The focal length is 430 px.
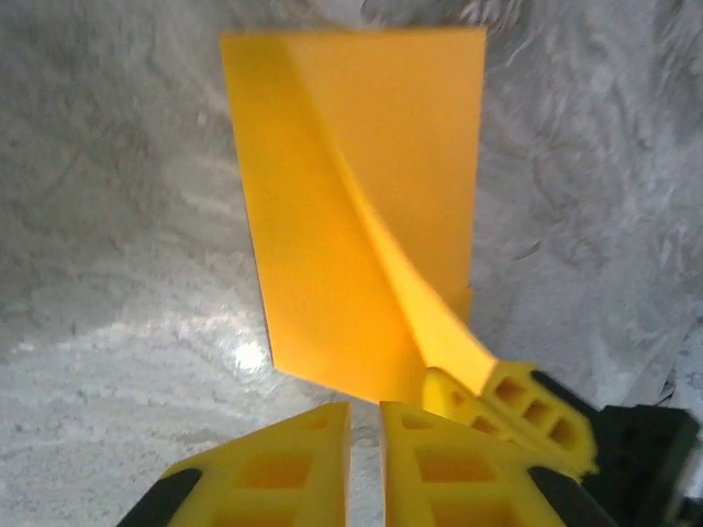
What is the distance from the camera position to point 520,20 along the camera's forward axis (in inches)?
6.39

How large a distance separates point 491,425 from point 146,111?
149mm

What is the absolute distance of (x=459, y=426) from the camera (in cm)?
7.6

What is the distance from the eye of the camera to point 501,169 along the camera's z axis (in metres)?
0.186

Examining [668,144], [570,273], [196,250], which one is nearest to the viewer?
[196,250]

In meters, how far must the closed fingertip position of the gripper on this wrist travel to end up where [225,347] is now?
0.055

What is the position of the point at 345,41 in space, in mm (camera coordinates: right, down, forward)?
(-3, -62, 118)

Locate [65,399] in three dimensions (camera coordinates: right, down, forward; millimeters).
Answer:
(-72, 33, 105)

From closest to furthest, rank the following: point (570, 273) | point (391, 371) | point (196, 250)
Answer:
point (196, 250), point (391, 371), point (570, 273)

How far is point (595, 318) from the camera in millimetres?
320

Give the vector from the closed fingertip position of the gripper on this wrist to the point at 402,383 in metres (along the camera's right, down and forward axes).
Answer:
(0.018, 0.016, 0.090)

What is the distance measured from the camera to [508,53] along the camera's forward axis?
0.164 meters

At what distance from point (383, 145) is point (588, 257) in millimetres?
199

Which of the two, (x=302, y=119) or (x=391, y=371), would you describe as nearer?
(x=302, y=119)

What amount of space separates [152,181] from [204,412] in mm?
72

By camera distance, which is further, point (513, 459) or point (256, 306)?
point (256, 306)

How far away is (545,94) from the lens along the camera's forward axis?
7.41 inches

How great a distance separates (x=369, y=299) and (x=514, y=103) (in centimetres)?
10.2

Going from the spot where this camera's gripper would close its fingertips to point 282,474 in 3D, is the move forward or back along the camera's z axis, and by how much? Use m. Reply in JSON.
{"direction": "back", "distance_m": 0.021}

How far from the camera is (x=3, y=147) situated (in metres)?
0.083

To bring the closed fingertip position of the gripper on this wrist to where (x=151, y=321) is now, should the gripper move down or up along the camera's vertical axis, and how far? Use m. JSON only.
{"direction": "up", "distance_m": 0.020}

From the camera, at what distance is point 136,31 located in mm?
90

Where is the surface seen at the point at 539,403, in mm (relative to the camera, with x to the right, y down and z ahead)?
(70, 53, 163)

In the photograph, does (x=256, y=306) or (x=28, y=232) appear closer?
(x=28, y=232)

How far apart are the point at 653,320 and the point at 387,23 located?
432 millimetres

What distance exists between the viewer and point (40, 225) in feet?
0.298

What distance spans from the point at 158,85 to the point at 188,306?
0.185 ft
